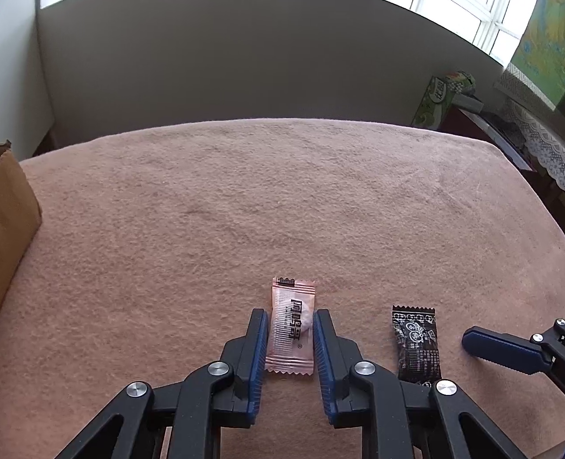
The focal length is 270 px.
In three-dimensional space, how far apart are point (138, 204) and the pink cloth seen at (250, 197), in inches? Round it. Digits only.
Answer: 3
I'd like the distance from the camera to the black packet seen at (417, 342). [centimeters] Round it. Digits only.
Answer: 12
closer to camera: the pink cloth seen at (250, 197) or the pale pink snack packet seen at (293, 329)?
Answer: pale pink snack packet
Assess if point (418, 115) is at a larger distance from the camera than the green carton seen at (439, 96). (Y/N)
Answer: Y
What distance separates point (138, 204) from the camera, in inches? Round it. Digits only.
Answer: 6
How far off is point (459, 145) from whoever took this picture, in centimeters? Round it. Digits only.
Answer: 31
